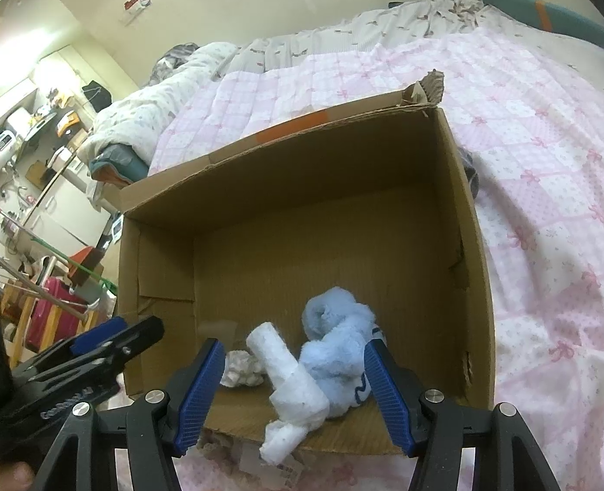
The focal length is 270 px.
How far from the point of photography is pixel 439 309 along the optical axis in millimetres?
189

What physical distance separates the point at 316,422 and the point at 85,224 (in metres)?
2.877

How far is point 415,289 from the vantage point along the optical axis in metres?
0.202

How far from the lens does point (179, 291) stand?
27.8 cm

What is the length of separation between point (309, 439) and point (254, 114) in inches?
27.03

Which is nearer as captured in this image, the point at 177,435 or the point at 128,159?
the point at 177,435

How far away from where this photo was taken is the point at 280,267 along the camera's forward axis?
25.7 centimetres

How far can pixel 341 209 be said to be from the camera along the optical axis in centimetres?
24.3

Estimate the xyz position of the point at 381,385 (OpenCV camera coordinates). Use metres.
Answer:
(0.029, 0.050, 0.084)

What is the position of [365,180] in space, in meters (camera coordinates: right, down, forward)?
(0.052, -0.054, 0.213)

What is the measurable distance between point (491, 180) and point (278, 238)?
240 millimetres

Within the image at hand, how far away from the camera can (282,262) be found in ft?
0.844

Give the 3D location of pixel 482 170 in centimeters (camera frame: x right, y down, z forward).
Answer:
(20.2, -9.0, 24.4)

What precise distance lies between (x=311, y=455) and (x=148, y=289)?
0.220 m

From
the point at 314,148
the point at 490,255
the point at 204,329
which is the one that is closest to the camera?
the point at 314,148

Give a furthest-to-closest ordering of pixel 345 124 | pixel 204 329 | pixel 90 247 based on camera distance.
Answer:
pixel 90 247 → pixel 204 329 → pixel 345 124

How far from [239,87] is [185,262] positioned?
0.645 m

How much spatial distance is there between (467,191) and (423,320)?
120 millimetres

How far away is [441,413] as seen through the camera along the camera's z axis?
58 mm

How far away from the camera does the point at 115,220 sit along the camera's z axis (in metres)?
2.161

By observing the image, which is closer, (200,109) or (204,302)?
(204,302)

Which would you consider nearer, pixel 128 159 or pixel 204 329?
pixel 204 329

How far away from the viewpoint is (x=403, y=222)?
21.8 cm
